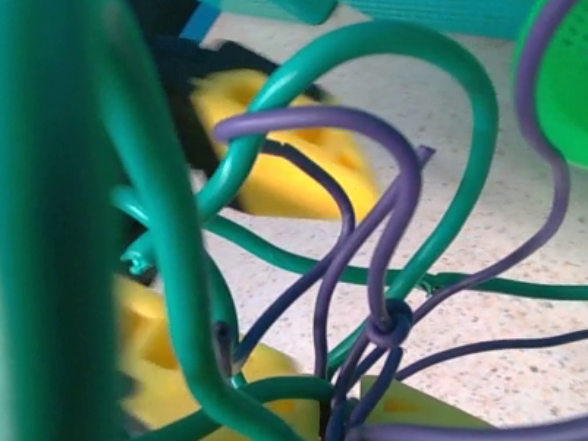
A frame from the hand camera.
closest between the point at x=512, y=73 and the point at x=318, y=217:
the point at x=318, y=217
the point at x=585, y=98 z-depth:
286 mm
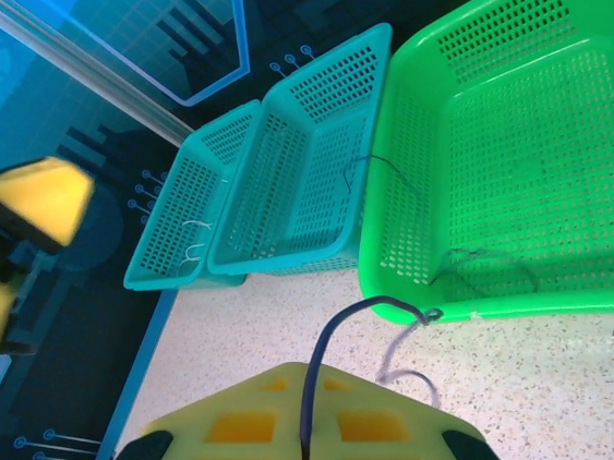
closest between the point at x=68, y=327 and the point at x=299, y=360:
the point at x=299, y=360
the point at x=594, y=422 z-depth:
318 mm
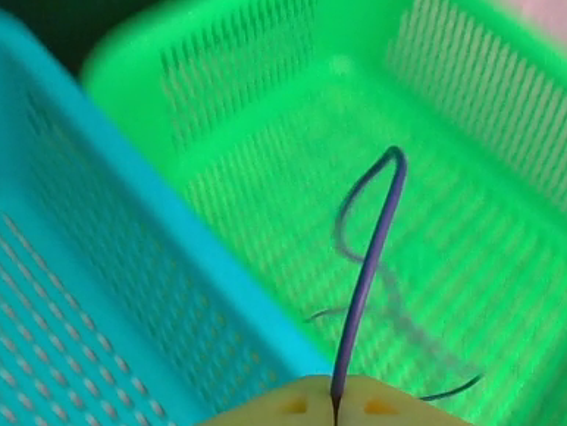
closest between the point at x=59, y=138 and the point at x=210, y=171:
the point at x=59, y=138
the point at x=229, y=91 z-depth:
369 mm
